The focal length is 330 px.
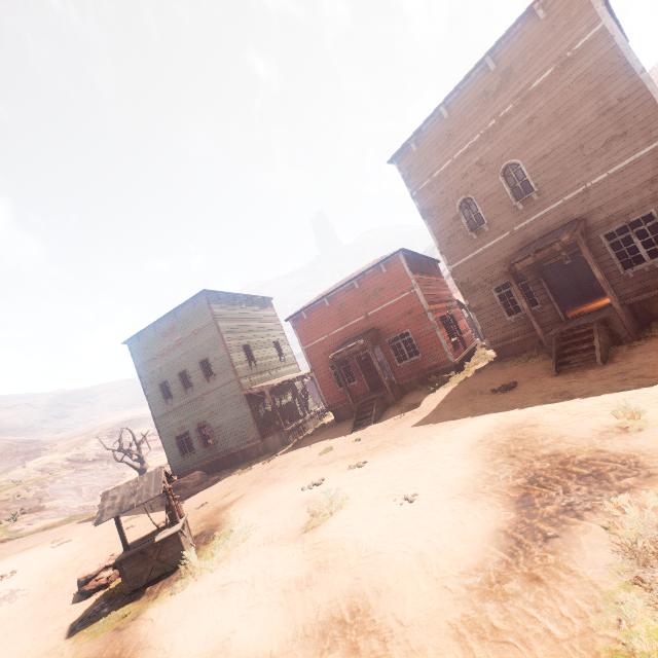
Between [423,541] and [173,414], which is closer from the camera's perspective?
[423,541]

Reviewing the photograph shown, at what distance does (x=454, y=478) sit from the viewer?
20.2 ft

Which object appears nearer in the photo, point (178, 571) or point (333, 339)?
point (178, 571)

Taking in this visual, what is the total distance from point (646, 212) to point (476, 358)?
33.3 ft

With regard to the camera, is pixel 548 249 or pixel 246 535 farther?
pixel 548 249

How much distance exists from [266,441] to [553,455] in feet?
55.7

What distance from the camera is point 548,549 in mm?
3574

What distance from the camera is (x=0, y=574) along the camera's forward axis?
1254 cm

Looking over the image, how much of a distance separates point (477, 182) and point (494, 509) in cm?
1294

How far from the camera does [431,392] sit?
14.3m

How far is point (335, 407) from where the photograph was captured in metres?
19.5

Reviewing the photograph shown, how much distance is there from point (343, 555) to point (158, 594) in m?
4.74

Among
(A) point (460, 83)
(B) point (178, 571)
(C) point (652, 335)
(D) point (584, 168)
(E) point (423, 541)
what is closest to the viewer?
(E) point (423, 541)

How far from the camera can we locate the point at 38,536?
18.5 meters

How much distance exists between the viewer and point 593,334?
378 inches

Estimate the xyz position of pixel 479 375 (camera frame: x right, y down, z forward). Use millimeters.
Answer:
(6109, 1897, 13344)

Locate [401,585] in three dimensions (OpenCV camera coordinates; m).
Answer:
(0.88, 3.11, 3.99)

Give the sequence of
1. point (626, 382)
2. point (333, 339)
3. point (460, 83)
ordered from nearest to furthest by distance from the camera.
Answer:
point (626, 382), point (460, 83), point (333, 339)

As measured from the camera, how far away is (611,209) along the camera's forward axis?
10.7 m

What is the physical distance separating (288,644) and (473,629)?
229 centimetres

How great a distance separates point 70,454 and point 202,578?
4891 cm

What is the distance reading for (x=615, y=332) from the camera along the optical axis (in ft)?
32.6

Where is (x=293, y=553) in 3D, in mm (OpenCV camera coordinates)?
(-649, 4108, 6016)
